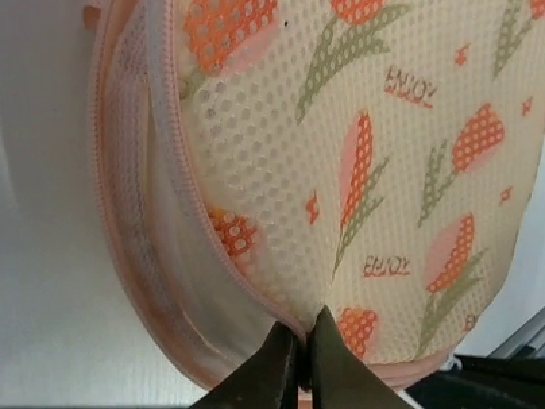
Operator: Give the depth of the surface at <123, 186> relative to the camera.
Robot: I'd say 0.115 metres.
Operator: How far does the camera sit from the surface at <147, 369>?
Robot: I'd estimate 0.157 metres.
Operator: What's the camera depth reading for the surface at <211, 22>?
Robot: 0.098 metres or so.
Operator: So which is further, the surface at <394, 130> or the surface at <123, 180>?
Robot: That's the surface at <394, 130>.
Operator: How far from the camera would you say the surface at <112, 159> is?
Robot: I'd say 0.116 metres.
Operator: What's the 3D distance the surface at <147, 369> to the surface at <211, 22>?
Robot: ~0.104 metres
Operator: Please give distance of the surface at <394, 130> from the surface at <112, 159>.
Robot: My estimate is 0.076 metres.
